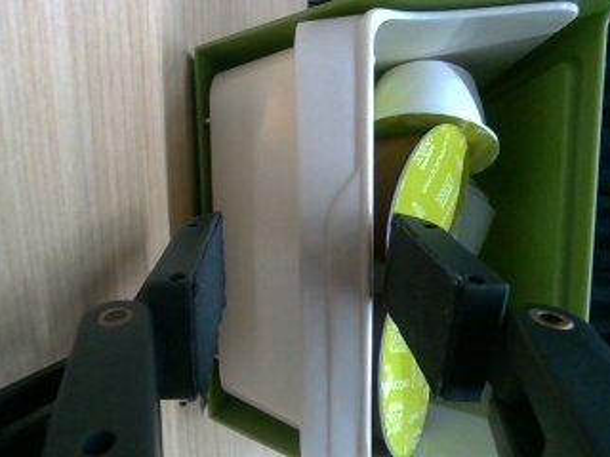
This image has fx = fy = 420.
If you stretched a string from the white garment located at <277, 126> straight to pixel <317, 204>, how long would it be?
I can't find the white garment in this picture.

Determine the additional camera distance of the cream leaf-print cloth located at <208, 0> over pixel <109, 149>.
No cream leaf-print cloth in view, so I can't say.

